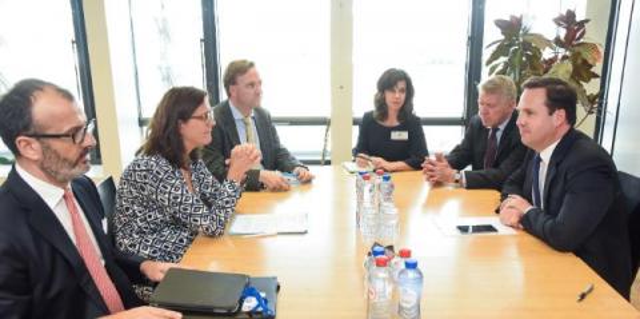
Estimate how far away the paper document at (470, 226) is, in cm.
199.5
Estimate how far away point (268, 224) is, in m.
2.02
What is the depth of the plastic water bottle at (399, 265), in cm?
133.6
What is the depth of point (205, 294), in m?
1.32
